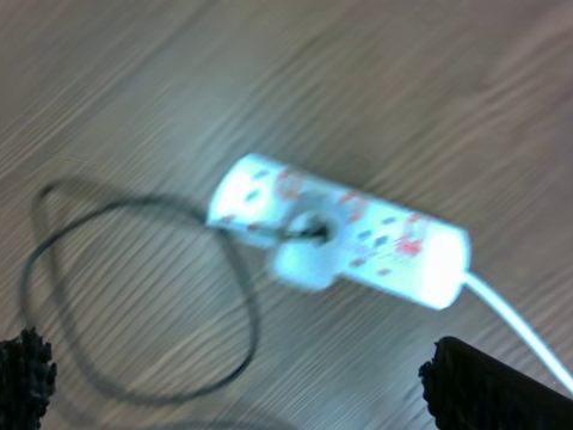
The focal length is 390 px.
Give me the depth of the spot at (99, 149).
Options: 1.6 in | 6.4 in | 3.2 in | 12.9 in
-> 12.9 in
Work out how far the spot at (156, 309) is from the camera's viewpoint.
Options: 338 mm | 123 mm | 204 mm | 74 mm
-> 338 mm
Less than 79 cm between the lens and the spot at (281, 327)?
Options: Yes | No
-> Yes
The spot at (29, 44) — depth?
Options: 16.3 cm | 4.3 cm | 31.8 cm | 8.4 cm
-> 31.8 cm
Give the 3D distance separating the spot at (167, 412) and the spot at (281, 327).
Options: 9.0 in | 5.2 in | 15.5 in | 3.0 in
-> 5.2 in
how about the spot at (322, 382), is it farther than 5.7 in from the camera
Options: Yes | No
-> Yes
